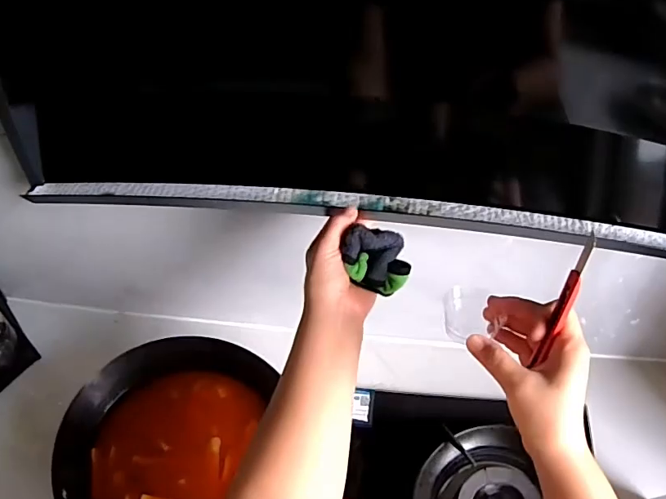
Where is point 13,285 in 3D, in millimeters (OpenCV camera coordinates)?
(-666, 51, 888)

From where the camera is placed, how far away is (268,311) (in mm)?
879

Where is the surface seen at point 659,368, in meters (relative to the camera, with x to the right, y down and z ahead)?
(0.567, 0.197, 0.724)

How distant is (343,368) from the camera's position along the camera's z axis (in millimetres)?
434

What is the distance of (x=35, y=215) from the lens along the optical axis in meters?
0.828

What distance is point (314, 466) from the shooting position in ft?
1.202

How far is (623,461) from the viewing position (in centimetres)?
65.5

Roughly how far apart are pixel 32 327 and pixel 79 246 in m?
0.235

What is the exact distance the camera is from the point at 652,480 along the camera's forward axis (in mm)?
615

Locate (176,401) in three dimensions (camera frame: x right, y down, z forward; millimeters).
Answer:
(-214, 197, 632)

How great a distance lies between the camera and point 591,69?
1396mm

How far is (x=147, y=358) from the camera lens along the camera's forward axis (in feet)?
2.135

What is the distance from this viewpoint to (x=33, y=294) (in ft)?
2.925
